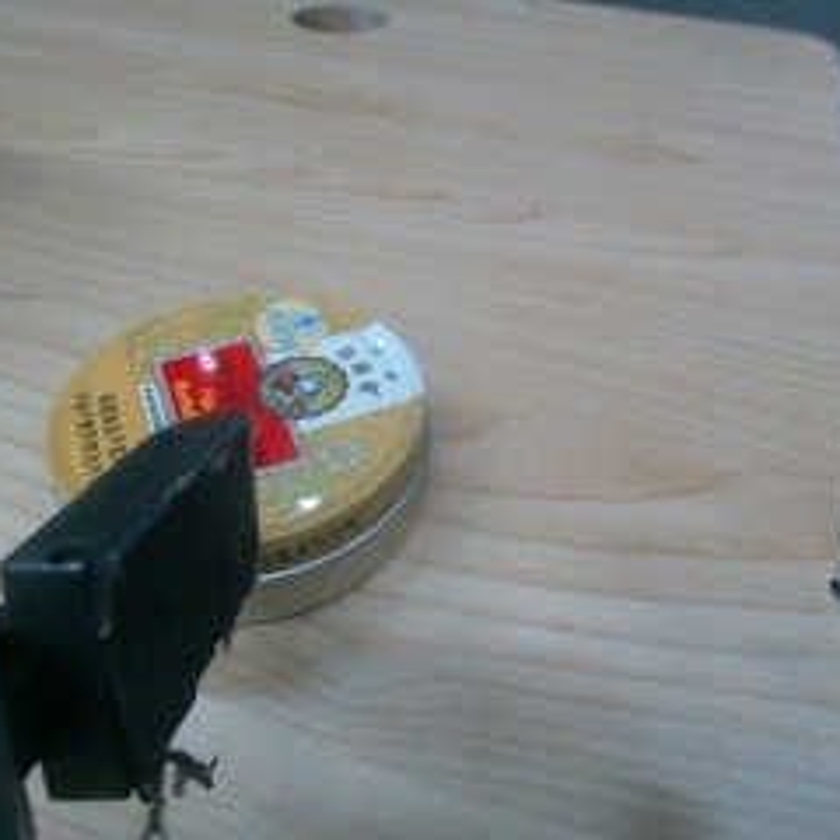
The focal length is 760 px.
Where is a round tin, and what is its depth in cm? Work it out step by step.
Position in the image: (292, 358)
Edges: (121, 341), (404, 535)
Size in the image = sqrt((404 - 121)**2 + (535 - 341)**2) = 343 px
Physical size ~ 7.0 cm
Depth = focal length * physical size / size in the image = 760 * 7.0 / 343 = 15.5 cm
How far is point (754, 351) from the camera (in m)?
0.200
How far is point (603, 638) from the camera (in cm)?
13.6
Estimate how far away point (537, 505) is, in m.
0.158
